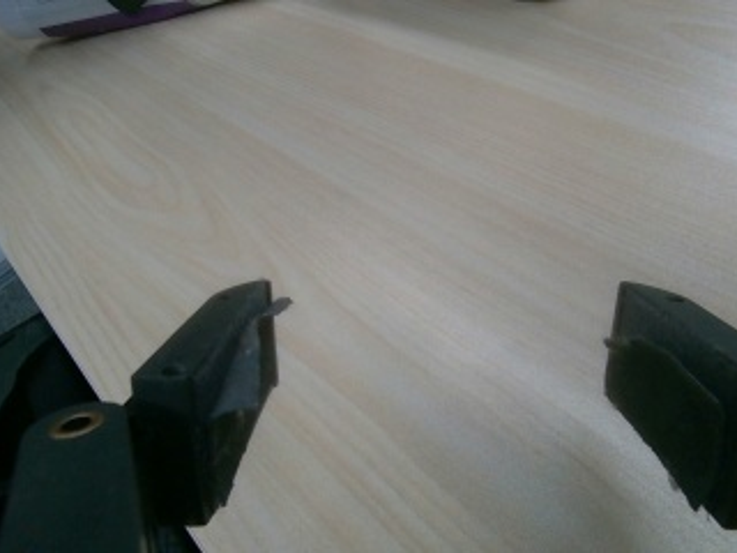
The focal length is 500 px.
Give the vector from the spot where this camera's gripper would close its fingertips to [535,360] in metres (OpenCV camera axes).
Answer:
(0.032, 0.017, 0.027)

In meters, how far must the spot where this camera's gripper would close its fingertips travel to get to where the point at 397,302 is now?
0.049

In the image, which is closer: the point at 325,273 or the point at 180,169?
the point at 325,273

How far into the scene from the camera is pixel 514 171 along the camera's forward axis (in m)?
0.180

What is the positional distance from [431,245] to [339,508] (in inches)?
3.40

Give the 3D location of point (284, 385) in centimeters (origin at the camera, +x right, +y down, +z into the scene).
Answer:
(-2.5, 3.3, 15.3)

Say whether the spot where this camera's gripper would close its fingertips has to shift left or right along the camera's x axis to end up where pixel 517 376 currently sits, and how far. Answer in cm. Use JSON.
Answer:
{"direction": "right", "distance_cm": 2.6}

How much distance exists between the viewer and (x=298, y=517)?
13.0cm

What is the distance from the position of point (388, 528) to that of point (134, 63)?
291 mm

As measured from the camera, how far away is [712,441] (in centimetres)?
6.7

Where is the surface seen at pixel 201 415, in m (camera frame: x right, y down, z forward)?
(-0.022, 0.018, 0.066)

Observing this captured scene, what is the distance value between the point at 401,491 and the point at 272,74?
210 millimetres

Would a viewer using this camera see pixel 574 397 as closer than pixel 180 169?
Yes

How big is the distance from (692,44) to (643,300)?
0.562ft

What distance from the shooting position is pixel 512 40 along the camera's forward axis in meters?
0.226

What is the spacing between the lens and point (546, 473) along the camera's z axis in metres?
0.121

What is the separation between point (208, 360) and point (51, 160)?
241 mm

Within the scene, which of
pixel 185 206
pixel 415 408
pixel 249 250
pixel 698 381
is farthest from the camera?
pixel 185 206

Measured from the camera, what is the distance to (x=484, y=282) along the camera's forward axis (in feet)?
0.515

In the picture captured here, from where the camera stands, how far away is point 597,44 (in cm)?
21.0

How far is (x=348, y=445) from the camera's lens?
0.451 ft

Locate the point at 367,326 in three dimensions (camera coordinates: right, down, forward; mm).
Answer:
(0, 16, 158)

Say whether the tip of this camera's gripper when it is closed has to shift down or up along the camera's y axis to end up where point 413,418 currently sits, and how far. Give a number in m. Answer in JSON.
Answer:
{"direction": "down", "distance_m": 0.033}

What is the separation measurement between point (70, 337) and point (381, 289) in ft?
0.374

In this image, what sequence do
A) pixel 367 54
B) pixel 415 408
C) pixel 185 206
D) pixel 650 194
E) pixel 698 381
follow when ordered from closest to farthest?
pixel 698 381 < pixel 415 408 < pixel 650 194 < pixel 185 206 < pixel 367 54

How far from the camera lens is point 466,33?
237 millimetres
